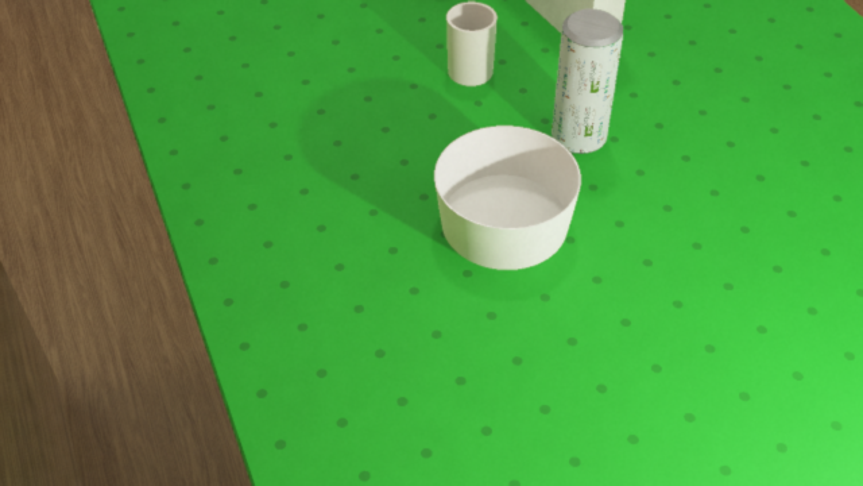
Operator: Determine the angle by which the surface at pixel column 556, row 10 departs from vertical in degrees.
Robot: 0 deg
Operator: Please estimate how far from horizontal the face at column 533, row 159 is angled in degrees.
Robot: 84 deg
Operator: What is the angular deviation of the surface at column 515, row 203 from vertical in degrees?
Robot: 90 deg
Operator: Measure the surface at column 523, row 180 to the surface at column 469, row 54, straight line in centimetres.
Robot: 15.1 cm
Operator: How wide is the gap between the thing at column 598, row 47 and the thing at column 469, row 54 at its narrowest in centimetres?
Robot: 9.3 cm
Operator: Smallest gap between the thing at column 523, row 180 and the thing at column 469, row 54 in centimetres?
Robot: 12.6 cm
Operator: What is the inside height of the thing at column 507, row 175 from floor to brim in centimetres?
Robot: 5.5 cm
